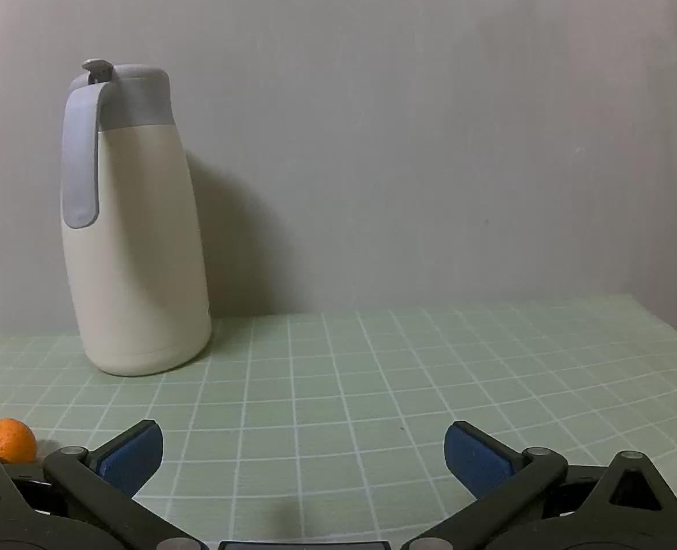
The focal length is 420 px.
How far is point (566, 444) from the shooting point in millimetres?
248

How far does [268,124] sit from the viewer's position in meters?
0.450

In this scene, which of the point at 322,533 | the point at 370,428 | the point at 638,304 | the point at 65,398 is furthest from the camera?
the point at 638,304

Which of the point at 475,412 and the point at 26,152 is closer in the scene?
the point at 475,412

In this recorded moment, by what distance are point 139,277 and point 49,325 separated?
0.278 metres

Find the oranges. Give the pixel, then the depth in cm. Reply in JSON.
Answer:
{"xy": [11, 439], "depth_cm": 20.2}

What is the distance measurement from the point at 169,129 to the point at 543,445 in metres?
0.374

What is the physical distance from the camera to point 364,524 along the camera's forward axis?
0.196 metres

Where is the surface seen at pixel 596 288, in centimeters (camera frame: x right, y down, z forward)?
(37.0, 1.0, 54.0)

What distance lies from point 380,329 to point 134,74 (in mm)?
333

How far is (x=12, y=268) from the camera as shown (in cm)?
45.2

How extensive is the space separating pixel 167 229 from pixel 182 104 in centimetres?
18.9

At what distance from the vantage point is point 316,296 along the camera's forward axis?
505 mm

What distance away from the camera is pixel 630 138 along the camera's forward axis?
1.613 ft

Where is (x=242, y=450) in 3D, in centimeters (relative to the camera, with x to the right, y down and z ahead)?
(-6.1, 11.2, 25.5)

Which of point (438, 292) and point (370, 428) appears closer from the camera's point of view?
point (370, 428)

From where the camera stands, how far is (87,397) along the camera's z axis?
12.08 inches

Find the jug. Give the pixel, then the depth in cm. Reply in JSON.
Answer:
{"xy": [138, 241], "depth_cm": 31.2}

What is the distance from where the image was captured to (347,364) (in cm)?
36.7
